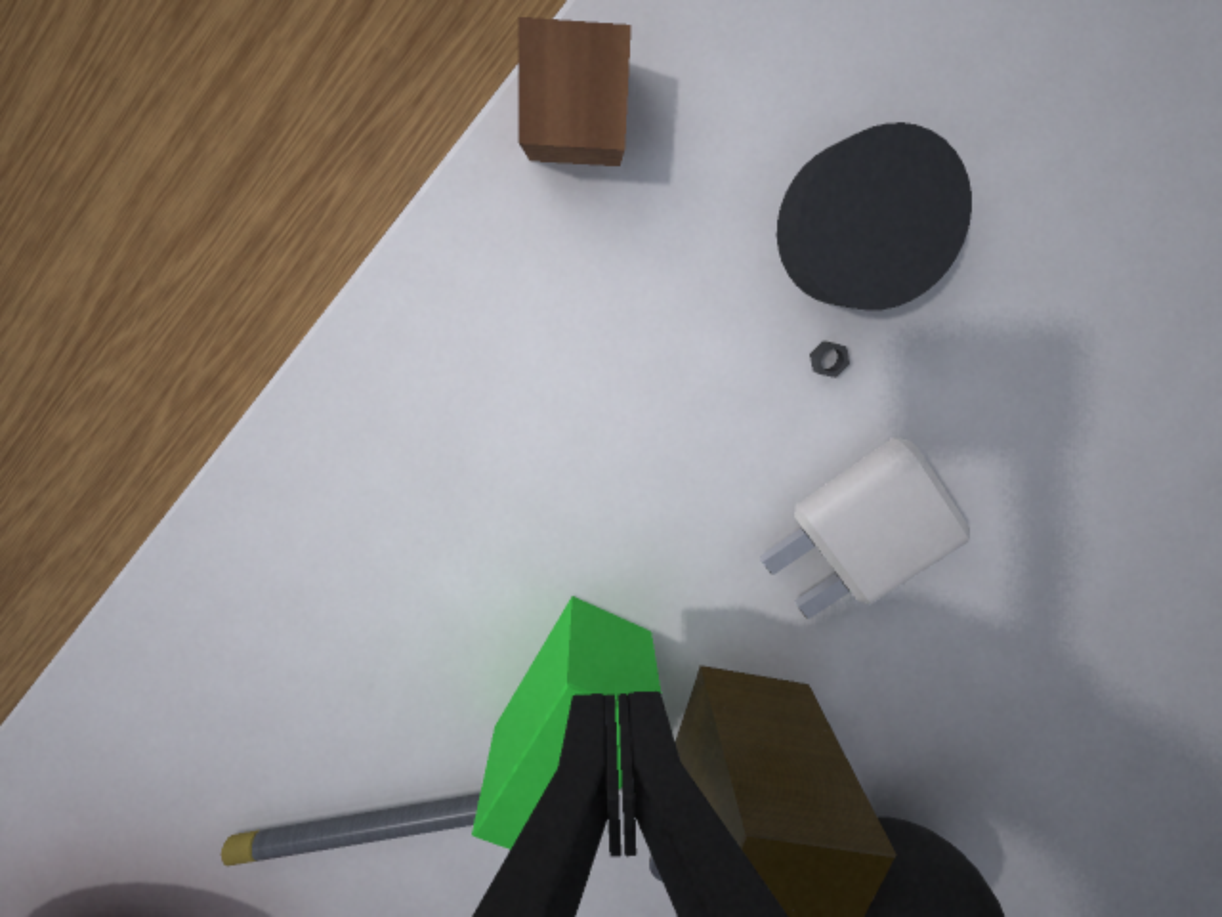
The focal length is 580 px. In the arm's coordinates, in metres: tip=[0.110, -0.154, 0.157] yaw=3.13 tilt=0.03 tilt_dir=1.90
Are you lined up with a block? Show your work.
Block: pixel (541, 709)
Going straight down, the gripper lands at: (610, 581)
Gap right in the picture ≈ -0.022 m
Gap up in the picture ≈ -0.019 m
Picture right, in the arm's axes = (cos(yaw), sin(yaw)) = (cos(3.13), sin(3.13)) = (-1.000, 0.012)
Picture up, in the arm's axes = (-sin(yaw), cos(yaw)) = (-0.012, -1.000)
Move = gap right × picture right + gap up × picture up = -0.022 × (-1.000, 0.012) + (-0.019) × (-0.012, -1.000) = (0.022, 0.019) m
Target = tip + move = (0.110, -0.154) + (0.022, 0.019) = (0.132, -0.135) m
Distance to move = √(0.022² + 0.019²) = 0.029 m
Lined up (within 0.02 m)? 0.029 ≥ 0.02, so no
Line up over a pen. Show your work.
Pen: pixel (350, 830)
Going straight down, the gripper lands at: (610, 581)
Gap right in the picture ≈ -0.104 m
Gap up in the picture ≈ -0.098 m
Picture right, in the arm's axes = (cos(yaw), sin(yaw)) = (cos(3.13), sin(3.13)) = (-1.000, 0.012)
Picture up, in the arm's axes = (-sin(yaw), cos(yaw)) = (-0.012, -1.000)
Move = gap right × picture right + gap up × picture up = -0.104 × (-1.000, 0.012) + (-0.098) × (-0.012, -1.000) = (0.105, 0.097) m
Target = tip + move = (0.110, -0.154) + (0.105, 0.097) = (0.215, -0.057) m
Distance to move = √(0.105² + 0.097²) = 0.143 m
Lined up before the move (within 0.02 m)? 0.143 ≥ 0.02, so no
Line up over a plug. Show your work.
Plug: pixel (873, 528)
Going straight down, the gripper lands at: (610, 581)
Gap right in the picture ≈ 0.083 m
Gap up in the picture ≈ 0.022 m
Picture right, in the arm's axes = (cos(yaw), sin(yaw)) = (cos(3.13), sin(3.13)) = (-1.000, 0.012)
Picture up, in the arm's axes = (-sin(yaw), cos(yaw)) = (-0.012, -1.000)
Move = gap right × picture right + gap up × picture up = 0.083 × (-1.000, 0.012) + 0.022 × (-0.012, -1.000) = (-0.083, -0.021) m
Target = tip + move = (0.110, -0.154) + (-0.083, -0.021) = (0.027, -0.175) m
Distance to move = √((-0.083)² + (-0.021)²) = 0.086 m
Lined up before the move (within 0.02 m)? 0.086 ≥ 0.02, so no
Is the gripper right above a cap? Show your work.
Cap: pixel (875, 218)
Going straight down, the gripper lands at: (610, 581)
Gap right in the picture ≈ 0.072 m
Gap up in the picture ≈ 0.112 m
Picture right, in the arm's axes = (cos(yaw), sin(yaw)) = (cos(3.13), sin(3.13)) = (-1.000, 0.012)
Picture up, in the arm's axes = (-sin(yaw), cos(yaw)) = (-0.012, -1.000)
Move = gap right × picture right + gap up × picture up = 0.072 × (-1.000, 0.012) + 0.112 × (-0.012, -1.000) = (-0.073, -0.111) m
Target = tip + move = (0.110, -0.154) + (-0.073, -0.111) = (0.037, -0.265) m
Distance to move = √((-0.073)² + (-0.111)²) = 0.133 m
Lined up (within 0.02 m)? 0.133 ≥ 0.02, so no
